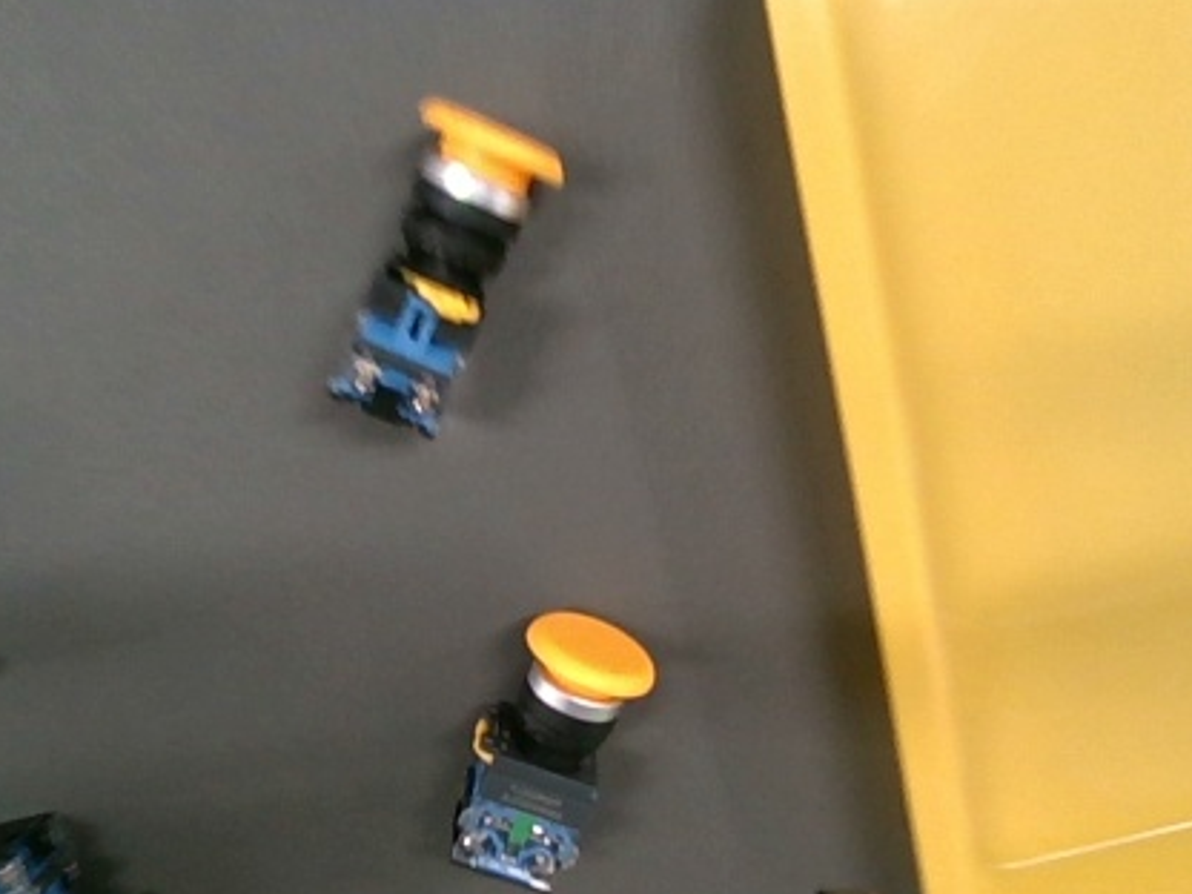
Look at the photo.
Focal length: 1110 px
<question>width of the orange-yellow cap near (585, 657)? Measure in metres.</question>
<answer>That'd be about 0.039 m.</answer>
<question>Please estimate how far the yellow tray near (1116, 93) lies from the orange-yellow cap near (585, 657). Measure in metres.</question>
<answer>Somewhere around 0.209 m.</answer>
